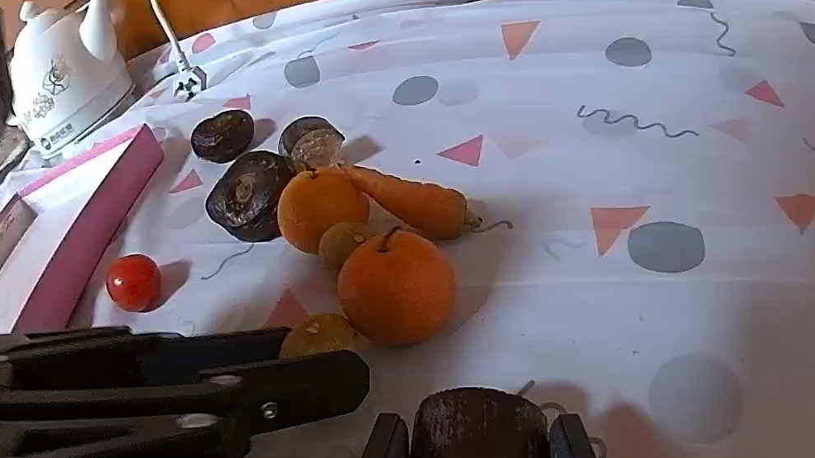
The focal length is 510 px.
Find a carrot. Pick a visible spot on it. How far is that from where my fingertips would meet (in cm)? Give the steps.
Where the fingertips would meet: pixel (480, 431), depth ~ 12.9 cm
Carrot: pixel (439, 212), depth ~ 20.3 cm
Forward = object depth - fingertip depth = 20.3 - 12.9 = 7.4 cm
Right of the fingertips ~ -1.6 cm
Down from the fingertips ~ -6.8 cm
Distance = sqrt(forward**2 + right**2 + down**2) = sqrt(7.4**2 + (-1.6)**2 + (-6.8)**2) = 10.2 cm
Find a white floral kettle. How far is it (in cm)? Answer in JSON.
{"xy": [72, 82], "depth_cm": 38.7}
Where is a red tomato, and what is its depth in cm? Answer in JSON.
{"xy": [131, 279], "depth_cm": 20.1}
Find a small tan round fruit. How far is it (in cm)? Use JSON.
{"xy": [329, 332], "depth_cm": 16.1}
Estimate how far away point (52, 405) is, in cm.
7.5
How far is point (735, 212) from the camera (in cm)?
19.6
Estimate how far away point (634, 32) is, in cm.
29.0
